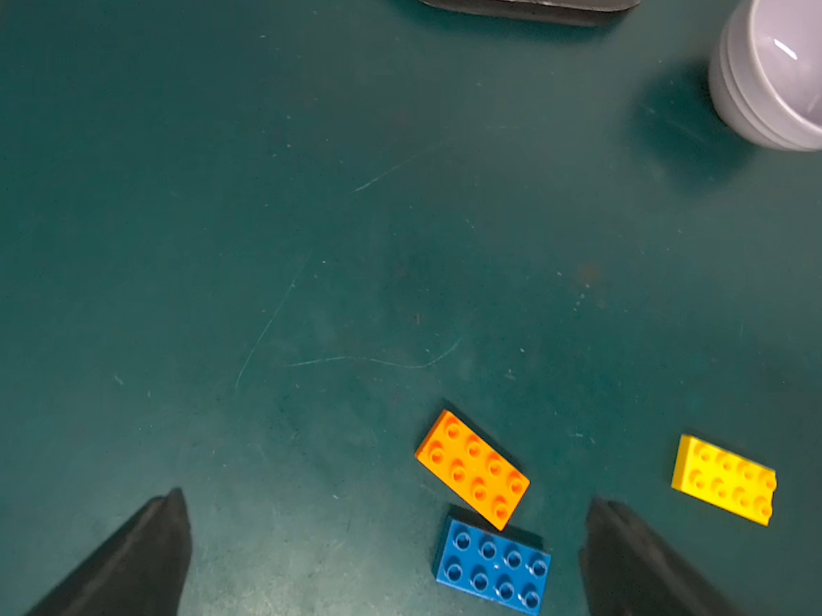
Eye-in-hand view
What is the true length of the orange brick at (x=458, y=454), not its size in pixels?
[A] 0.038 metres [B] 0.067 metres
B
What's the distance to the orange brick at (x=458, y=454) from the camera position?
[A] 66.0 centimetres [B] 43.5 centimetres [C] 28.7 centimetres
C
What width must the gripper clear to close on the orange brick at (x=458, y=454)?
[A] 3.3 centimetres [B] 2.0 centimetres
A
